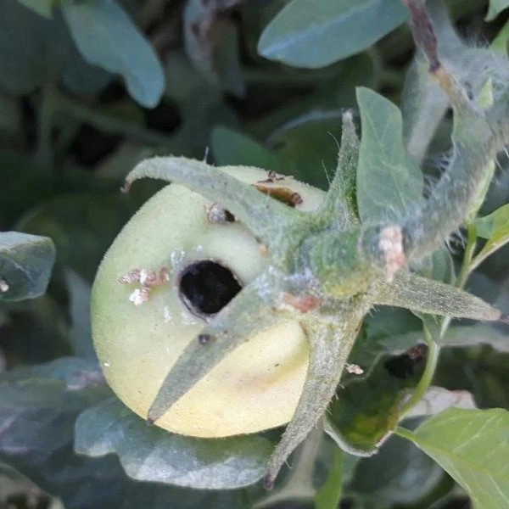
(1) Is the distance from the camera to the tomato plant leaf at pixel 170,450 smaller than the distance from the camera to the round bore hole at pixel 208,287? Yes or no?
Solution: No.
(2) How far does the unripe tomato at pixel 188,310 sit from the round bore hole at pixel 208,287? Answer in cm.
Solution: Roughly 0.5 centimeters.
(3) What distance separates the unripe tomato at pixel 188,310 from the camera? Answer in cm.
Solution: Roughly 18.9 centimeters.
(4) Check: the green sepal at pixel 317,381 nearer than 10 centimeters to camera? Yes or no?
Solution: No.
